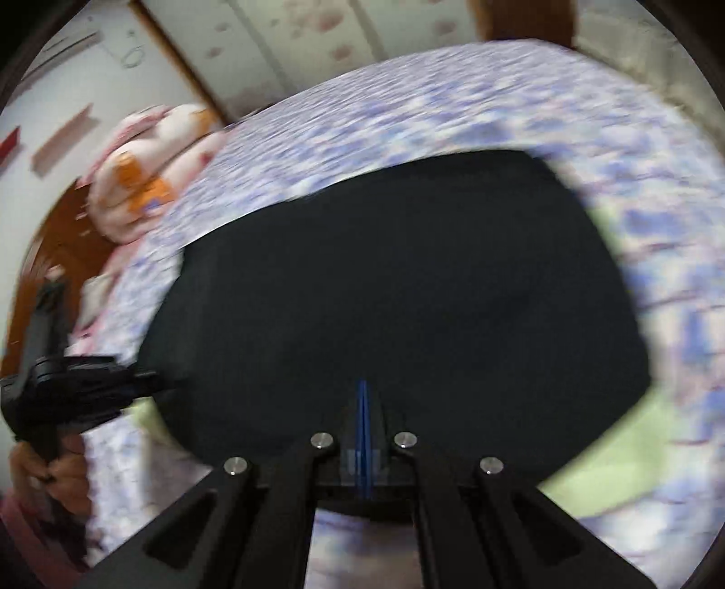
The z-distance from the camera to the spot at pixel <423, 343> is 17.3 centimeters.
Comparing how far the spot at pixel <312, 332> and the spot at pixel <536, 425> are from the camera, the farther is the spot at pixel <312, 332>.
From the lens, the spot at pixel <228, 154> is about 82.3 centimeters away.
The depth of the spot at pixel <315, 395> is 18.3 centimeters.
